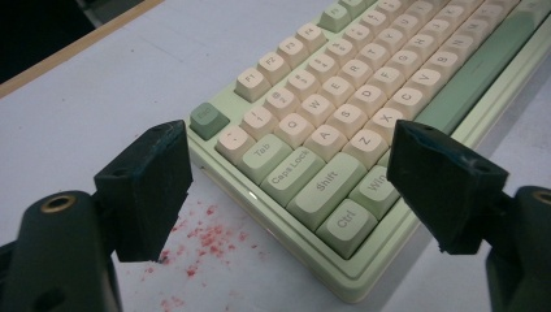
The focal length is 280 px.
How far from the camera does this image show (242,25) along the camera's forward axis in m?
0.299

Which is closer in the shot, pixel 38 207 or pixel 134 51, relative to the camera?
pixel 38 207

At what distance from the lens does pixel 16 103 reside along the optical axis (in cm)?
30.0

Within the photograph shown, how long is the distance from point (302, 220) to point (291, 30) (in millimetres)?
208

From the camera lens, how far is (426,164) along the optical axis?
85mm

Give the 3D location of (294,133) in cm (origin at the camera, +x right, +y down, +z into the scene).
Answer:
(1.0, -1.3, 15.4)

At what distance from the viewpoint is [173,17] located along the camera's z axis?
34.6cm

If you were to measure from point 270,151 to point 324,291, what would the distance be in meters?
0.073

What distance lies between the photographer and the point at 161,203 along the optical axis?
8.5 cm

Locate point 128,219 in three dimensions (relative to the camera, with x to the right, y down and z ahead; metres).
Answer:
(-0.039, 0.016, 0.074)

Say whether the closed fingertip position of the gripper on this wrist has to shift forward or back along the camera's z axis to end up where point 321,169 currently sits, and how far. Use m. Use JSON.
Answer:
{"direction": "forward", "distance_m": 0.032}

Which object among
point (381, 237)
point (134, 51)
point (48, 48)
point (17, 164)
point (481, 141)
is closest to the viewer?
point (381, 237)

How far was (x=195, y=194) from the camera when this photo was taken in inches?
7.16

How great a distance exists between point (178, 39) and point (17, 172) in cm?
19.4

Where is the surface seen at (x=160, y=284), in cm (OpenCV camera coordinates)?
(-6.2, 6.9, 15.1)

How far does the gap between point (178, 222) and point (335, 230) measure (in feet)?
0.327

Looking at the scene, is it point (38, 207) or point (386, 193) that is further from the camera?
point (386, 193)

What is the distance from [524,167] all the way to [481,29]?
0.088 m

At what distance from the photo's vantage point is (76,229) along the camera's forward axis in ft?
0.205

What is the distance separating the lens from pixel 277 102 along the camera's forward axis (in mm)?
165

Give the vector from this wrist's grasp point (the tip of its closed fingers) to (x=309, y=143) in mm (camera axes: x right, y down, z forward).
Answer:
(13, -2, 41)

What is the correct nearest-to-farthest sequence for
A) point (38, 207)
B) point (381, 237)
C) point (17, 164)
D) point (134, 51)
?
point (38, 207)
point (381, 237)
point (17, 164)
point (134, 51)

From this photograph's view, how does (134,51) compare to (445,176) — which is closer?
(445,176)

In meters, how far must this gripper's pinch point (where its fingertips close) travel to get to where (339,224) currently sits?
0.043

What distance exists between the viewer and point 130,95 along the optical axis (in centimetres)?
26.5

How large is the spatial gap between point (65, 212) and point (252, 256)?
0.099m

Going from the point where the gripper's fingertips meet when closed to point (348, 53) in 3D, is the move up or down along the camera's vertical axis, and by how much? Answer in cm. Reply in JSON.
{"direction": "up", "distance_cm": 6.1}
